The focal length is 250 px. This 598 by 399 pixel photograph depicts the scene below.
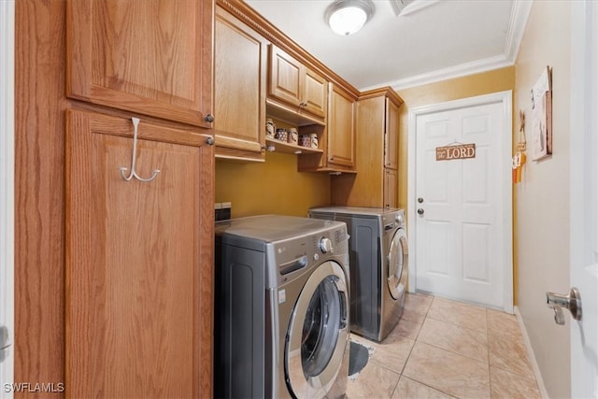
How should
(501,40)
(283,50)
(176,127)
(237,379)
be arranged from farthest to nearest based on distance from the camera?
(501,40)
(283,50)
(237,379)
(176,127)

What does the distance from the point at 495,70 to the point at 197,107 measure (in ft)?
9.39

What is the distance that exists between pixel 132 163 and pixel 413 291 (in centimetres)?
307

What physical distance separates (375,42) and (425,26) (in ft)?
1.21

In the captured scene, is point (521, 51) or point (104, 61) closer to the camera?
point (104, 61)

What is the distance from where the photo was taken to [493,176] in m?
2.49

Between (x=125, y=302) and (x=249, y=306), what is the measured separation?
462mm

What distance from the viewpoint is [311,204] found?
104 inches

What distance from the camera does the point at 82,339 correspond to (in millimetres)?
663

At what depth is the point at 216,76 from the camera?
1.28m

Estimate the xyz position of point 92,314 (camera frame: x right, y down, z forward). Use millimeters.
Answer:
(-559, 310, 680)

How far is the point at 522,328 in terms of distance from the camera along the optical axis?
2.07 metres

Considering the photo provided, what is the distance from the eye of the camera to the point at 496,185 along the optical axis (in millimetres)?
2479

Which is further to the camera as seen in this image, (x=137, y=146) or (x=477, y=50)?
(x=477, y=50)

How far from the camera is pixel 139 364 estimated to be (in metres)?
0.79

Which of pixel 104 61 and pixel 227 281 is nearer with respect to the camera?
pixel 104 61

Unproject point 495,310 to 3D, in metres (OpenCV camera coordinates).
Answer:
(1.93, 1.09, 2.48)

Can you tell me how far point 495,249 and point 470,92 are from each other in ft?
5.21

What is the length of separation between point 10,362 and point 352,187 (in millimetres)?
2596

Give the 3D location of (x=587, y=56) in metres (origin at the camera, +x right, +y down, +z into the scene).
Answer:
(0.60, -0.30, 0.52)

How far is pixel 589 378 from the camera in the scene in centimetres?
50

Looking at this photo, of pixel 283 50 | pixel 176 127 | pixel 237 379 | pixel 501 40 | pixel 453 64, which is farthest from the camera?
pixel 453 64

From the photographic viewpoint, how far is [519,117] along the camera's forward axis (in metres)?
2.16
